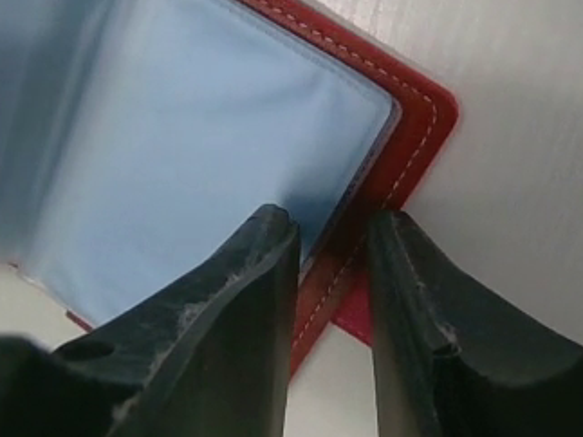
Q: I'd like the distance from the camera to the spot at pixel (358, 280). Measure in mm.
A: about 162 millimetres
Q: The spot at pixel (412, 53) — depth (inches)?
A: about 5.7 inches
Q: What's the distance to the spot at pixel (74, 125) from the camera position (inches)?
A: about 6.7 inches
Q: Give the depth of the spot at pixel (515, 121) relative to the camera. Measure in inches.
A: about 5.6 inches
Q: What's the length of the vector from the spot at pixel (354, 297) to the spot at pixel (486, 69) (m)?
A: about 0.060 metres
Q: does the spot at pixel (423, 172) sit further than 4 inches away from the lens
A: yes
